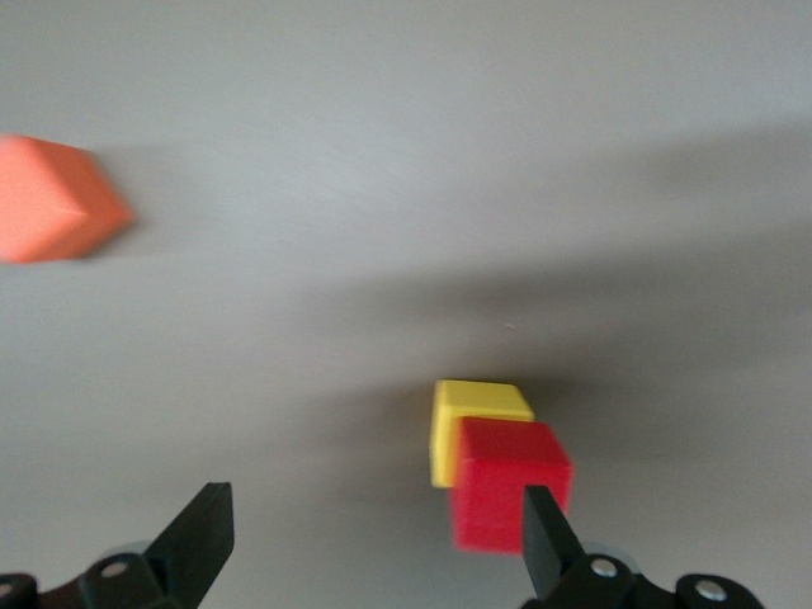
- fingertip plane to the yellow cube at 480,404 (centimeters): 9.6
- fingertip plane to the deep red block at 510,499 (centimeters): 3.7
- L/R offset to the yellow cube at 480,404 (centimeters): right by 4.7
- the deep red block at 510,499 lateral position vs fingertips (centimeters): right by 5.2
